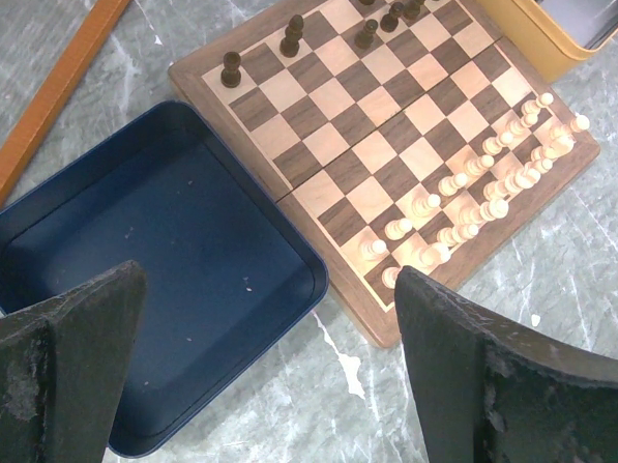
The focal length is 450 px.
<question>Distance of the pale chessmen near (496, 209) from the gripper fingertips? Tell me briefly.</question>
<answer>The gap is 25.5 centimeters.</answer>
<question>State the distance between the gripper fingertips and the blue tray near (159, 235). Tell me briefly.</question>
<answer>Around 23.1 centimeters to the blue tray near (159, 235).</answer>
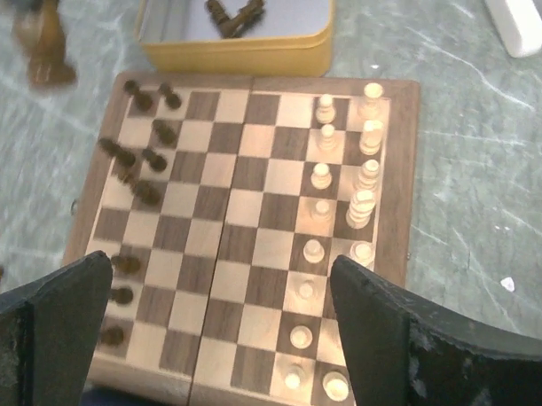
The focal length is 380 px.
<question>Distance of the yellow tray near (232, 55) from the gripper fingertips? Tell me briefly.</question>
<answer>The gap is 25.5 centimeters.</answer>
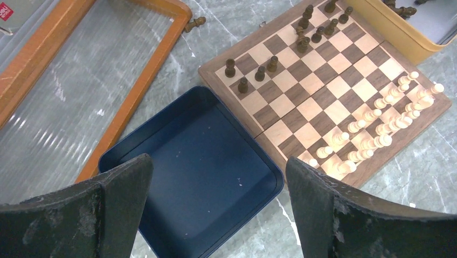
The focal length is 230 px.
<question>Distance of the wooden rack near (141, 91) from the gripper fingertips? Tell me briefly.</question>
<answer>The gap is 26.3 centimeters.</answer>
